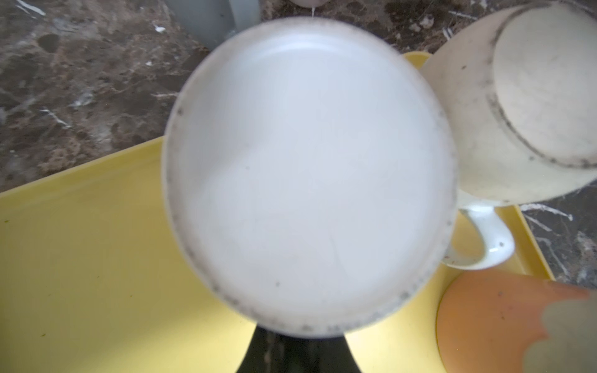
Q1. Checking: how far is the point at (80, 149) from my camera right now? Give it in cm.
A1. 15.9cm

Q2. In this picture, how far from the camera is the point at (539, 135)? Give it in cm.
A2. 8.0cm

Q3. Judge whether the point at (241, 27) lies more than 20cm away from the camera.
A3. No

Q4. i need the depth for the point at (192, 16)
Give it in cm.
A4. 13.9cm

Q5. What depth would a depth sensor at the camera report for the point at (246, 335)? Give it in cm.
A5. 14.7cm

Q6. camera to the point at (106, 263) distance pls
Give it in cm.
A6. 14.6cm

Q7. At what distance from the camera does the point at (115, 331) appear? Give it in cm.
A7. 14.1cm

